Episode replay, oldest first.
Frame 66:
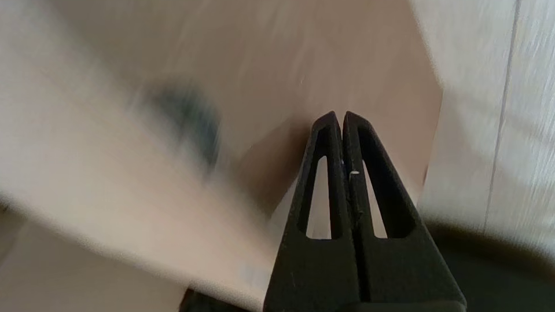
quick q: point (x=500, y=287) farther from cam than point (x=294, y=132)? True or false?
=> true
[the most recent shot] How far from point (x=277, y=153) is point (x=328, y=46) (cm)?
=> about 5cm
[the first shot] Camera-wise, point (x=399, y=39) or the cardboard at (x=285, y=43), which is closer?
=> the cardboard at (x=285, y=43)
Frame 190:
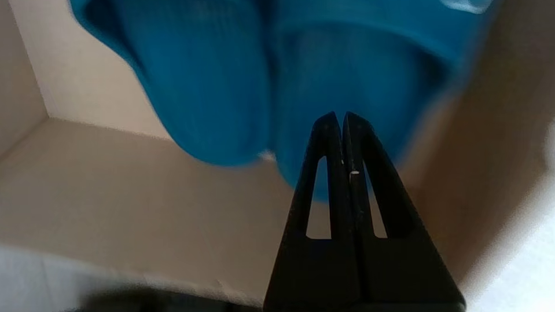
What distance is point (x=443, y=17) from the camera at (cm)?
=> about 15cm
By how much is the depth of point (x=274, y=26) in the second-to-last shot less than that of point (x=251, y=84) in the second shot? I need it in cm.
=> 12cm
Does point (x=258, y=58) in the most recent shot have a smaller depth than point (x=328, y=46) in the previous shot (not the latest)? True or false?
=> false
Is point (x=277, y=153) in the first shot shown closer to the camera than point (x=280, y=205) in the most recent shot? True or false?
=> true
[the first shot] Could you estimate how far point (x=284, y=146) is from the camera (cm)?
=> about 12cm
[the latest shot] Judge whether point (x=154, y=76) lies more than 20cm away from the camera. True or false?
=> true
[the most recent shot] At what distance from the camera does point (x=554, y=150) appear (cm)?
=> about 27cm
